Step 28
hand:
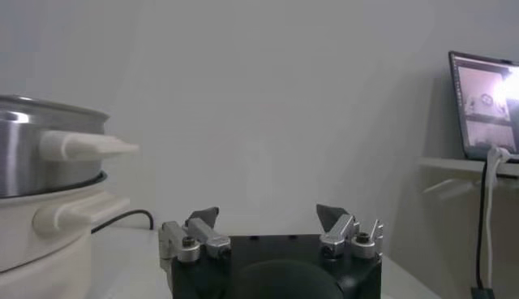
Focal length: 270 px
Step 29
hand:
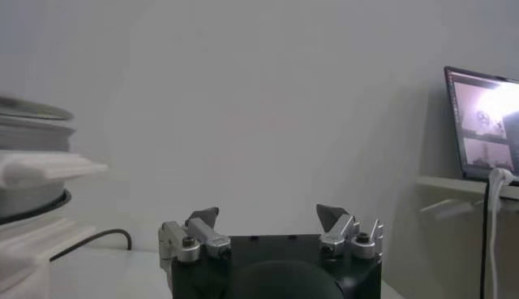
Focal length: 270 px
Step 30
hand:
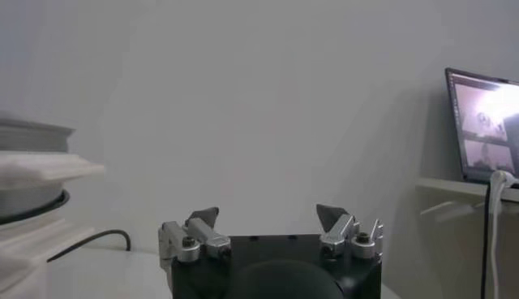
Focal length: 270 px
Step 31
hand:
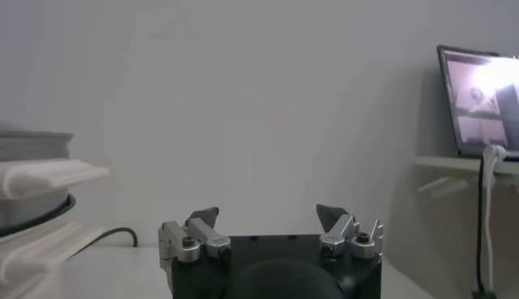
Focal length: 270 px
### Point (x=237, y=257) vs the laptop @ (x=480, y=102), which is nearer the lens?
point (x=237, y=257)

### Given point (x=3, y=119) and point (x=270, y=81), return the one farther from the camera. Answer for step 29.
point (x=270, y=81)

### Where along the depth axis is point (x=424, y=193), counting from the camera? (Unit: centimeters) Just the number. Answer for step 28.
62.3

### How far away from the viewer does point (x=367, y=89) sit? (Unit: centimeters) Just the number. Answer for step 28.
61.0

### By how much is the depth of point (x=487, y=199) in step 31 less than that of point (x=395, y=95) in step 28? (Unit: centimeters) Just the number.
23.7

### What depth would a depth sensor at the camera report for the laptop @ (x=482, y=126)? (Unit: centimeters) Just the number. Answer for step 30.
53.9

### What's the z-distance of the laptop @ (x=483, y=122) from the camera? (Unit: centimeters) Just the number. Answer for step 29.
54.3

